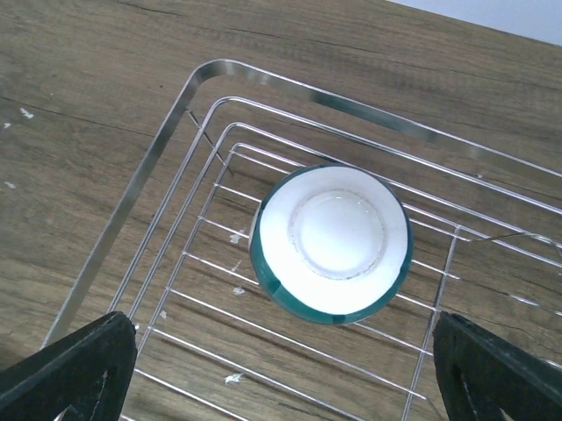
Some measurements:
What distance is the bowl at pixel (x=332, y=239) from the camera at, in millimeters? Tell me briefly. The bowl at pixel (x=332, y=239) is at a depth of 202mm.
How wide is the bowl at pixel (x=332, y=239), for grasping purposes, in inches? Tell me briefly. Width-wise, the bowl at pixel (x=332, y=239) comes in at 4.1in.
